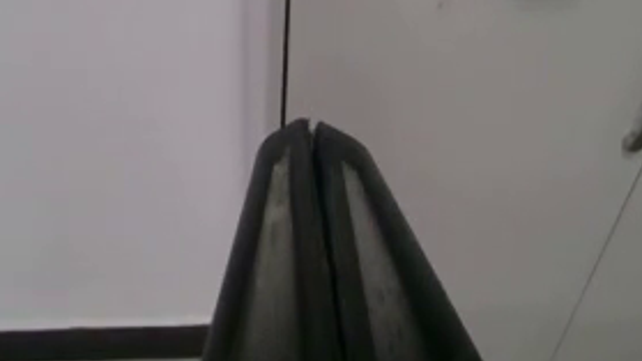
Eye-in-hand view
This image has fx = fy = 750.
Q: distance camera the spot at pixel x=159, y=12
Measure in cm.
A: 63.9cm
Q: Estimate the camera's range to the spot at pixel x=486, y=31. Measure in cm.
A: 40.6cm
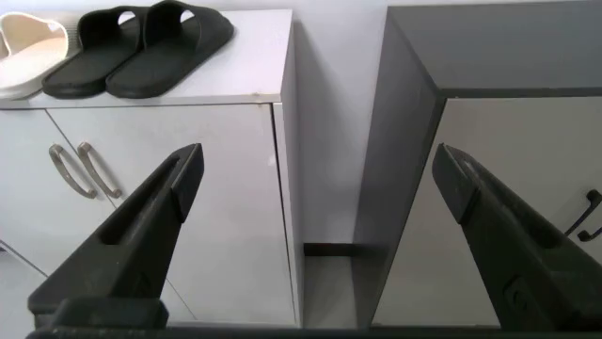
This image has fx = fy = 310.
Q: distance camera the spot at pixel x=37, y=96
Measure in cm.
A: 35.4cm
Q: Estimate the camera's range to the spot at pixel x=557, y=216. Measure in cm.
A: 44.5cm
